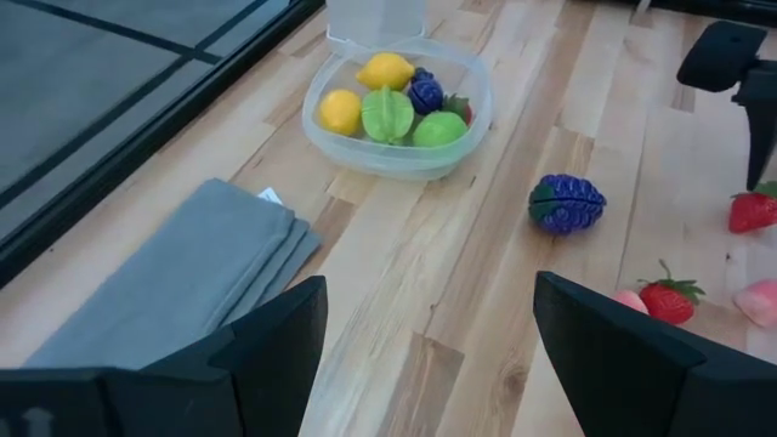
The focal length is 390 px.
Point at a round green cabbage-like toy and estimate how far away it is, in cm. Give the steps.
Position in the image: (441, 129)
Edges: (413, 141), (460, 118)
Span in the image = √((460 - 413)² + (141 - 118)²) = 52 px
Physical span ≈ 4.6 cm
Depth = focal length · physical span / span in the image = 390 · 4.6 / 52 = 34.5 cm
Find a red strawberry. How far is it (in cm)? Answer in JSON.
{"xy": [668, 295], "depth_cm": 27.0}
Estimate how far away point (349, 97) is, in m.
0.380
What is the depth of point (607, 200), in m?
0.352
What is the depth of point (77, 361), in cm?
27.3
